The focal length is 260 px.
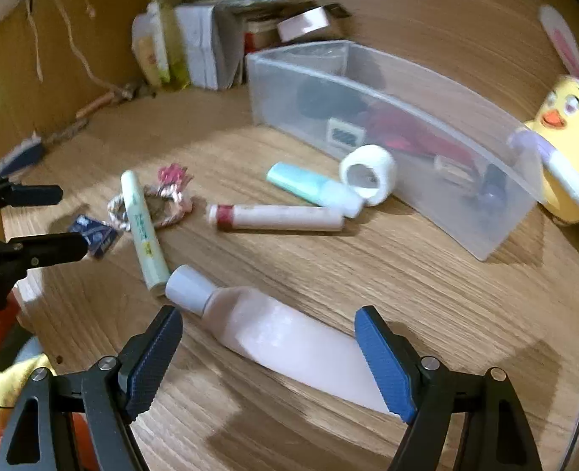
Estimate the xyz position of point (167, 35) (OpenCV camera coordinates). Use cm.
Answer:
(-17.0, -29.6, 26.7)

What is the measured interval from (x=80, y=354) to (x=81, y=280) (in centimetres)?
5.5

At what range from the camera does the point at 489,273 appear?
0.496ft

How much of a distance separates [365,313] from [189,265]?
10.6 cm

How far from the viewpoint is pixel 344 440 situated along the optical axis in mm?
93

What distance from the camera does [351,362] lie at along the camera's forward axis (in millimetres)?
109

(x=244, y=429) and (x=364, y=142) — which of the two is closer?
(x=244, y=429)

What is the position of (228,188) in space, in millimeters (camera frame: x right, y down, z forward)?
(-46, -36, 194)

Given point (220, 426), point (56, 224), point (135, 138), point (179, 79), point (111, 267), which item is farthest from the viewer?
point (179, 79)

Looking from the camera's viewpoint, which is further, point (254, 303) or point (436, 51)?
point (436, 51)

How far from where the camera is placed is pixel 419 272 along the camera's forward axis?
15.2 centimetres

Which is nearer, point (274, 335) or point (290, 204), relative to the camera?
point (274, 335)

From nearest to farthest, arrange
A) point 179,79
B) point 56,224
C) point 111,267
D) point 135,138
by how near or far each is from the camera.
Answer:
1. point 111,267
2. point 56,224
3. point 135,138
4. point 179,79

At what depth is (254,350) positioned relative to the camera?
114 millimetres

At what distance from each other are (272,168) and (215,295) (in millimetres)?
109

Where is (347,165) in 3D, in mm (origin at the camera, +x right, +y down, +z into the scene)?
(41, -49, 175)

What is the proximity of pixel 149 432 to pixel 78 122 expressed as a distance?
45.6 centimetres

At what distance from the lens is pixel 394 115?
0.485ft

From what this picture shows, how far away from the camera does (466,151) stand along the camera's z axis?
12.3 centimetres

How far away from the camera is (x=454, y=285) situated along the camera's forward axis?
145mm

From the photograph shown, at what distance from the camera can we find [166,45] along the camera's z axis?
279 mm

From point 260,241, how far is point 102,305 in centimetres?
11.1

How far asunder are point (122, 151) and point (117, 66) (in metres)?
0.277
